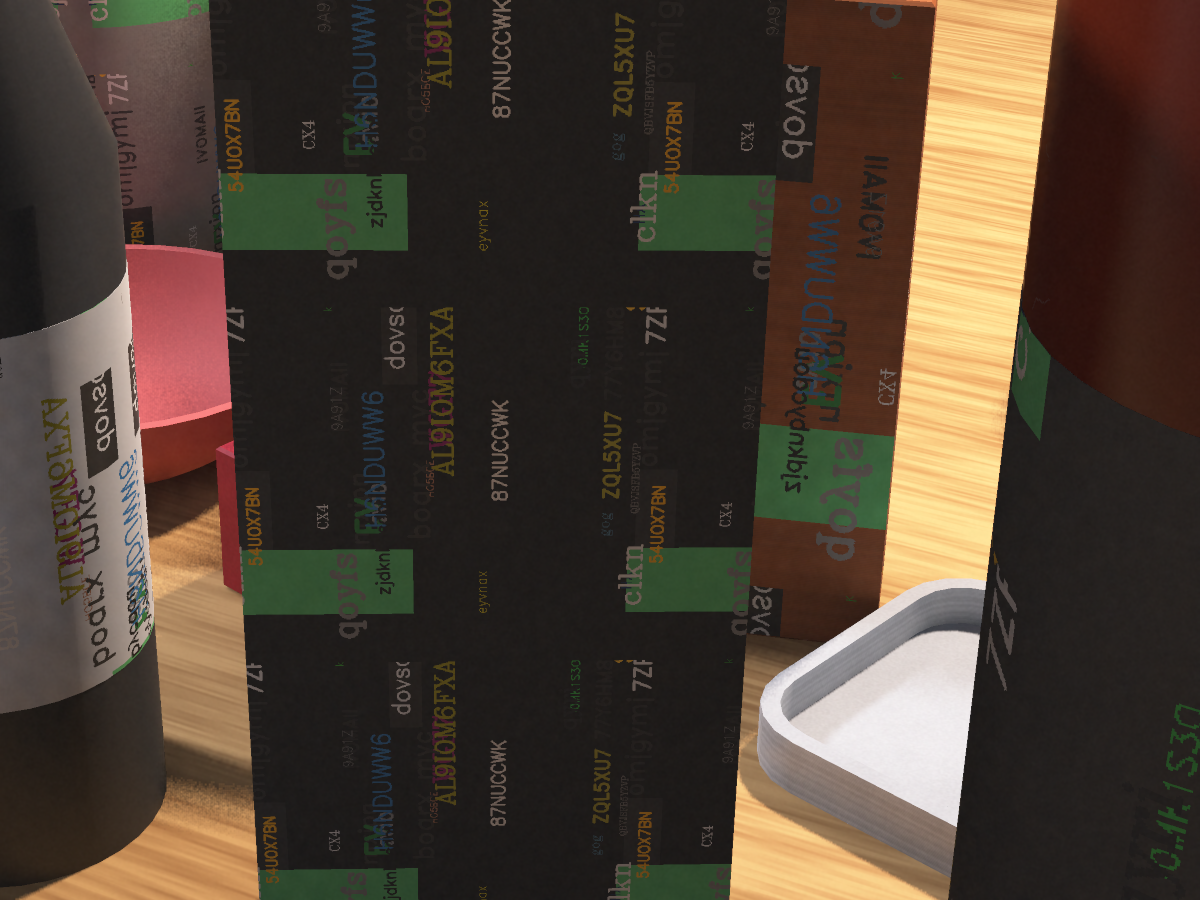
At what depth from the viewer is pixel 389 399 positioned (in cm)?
32.2

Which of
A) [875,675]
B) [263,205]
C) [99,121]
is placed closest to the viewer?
[263,205]

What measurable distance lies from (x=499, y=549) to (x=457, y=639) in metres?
0.016

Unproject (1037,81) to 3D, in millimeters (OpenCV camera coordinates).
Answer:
(162, -137, 872)

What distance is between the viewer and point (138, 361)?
0.635 meters

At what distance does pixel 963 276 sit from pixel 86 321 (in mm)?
365

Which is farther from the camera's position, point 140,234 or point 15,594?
point 140,234

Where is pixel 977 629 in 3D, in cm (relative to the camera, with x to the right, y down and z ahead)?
(8.6, 4.1, 53.3)

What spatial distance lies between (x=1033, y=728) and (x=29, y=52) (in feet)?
0.648

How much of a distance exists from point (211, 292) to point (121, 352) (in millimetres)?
216

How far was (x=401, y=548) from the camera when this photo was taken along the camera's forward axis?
33.3cm

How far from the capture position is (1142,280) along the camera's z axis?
29.0cm

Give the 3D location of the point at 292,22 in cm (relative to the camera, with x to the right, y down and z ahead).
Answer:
(-3.9, -5.4, 29.6)

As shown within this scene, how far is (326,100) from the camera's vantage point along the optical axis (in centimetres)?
30.1

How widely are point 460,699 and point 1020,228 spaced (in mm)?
443

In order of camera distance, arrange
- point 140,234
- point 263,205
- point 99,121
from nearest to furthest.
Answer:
point 263,205 < point 99,121 < point 140,234

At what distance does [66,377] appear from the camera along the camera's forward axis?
0.409 metres

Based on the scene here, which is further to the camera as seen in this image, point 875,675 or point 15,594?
point 875,675

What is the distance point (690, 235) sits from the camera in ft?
1.026

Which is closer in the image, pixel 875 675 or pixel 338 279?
pixel 338 279

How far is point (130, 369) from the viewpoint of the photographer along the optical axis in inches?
16.90

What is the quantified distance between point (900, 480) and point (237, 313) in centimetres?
31.3

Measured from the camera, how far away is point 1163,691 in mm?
308
